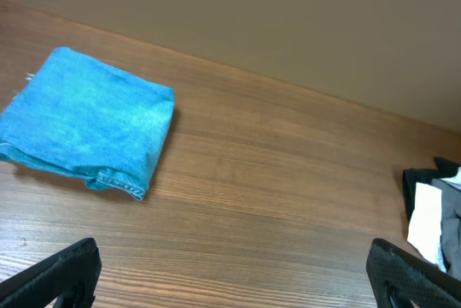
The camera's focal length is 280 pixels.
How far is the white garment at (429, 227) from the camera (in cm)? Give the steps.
Physical size ≈ 6.8 cm
Edge pixels: (409, 228), (441, 227)
Size in the image = √((441 − 409)² + (228 − 227)²) = 32 px
Distance from the camera = focal length × physical size / size in the image = 280 × 6.8 / 32 = 59.5 cm
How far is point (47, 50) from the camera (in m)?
0.55
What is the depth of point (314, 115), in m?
0.69
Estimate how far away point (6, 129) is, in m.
0.39
